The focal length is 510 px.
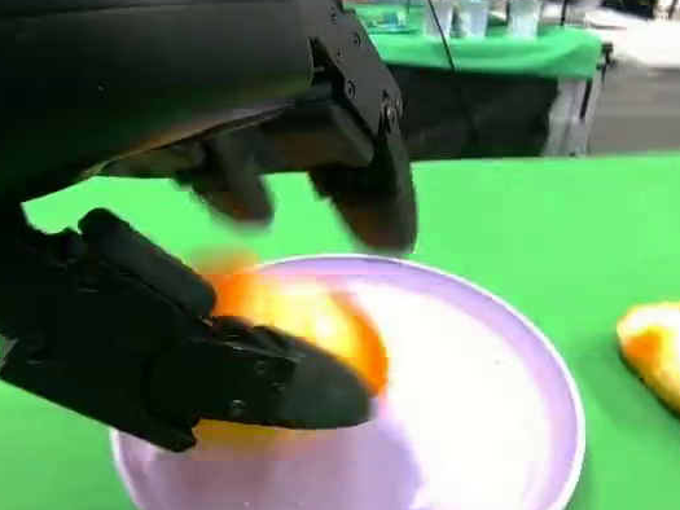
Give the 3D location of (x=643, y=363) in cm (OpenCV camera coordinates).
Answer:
(14.3, 5.1, 24.6)

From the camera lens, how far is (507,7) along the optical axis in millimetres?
885

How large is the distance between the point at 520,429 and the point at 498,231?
20.6 cm

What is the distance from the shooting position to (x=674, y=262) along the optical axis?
0.361 m

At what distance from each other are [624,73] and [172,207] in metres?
0.804

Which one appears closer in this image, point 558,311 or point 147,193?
point 558,311

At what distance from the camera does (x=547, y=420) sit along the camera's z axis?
22.8 centimetres

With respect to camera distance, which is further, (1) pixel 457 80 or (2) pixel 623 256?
(1) pixel 457 80

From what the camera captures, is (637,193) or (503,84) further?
(503,84)

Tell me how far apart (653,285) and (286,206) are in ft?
0.918

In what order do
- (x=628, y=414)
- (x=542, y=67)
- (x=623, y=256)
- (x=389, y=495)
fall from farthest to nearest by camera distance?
(x=542, y=67)
(x=623, y=256)
(x=628, y=414)
(x=389, y=495)

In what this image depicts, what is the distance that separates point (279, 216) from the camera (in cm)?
42.7

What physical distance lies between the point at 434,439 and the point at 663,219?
1.055ft

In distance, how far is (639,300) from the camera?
0.318 metres

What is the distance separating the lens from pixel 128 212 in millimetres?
434

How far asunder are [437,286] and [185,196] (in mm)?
270

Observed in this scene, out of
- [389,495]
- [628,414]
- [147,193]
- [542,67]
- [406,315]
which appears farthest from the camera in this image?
[542,67]

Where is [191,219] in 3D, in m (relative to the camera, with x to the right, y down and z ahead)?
(-0.125, -0.030, 0.424)

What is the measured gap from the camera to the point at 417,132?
0.870 metres

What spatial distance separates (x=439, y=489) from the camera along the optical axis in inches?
7.94

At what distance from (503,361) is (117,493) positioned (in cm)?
18.6

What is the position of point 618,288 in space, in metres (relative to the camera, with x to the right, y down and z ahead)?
(0.178, 0.021, 0.332)

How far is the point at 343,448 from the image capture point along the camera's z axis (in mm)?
218
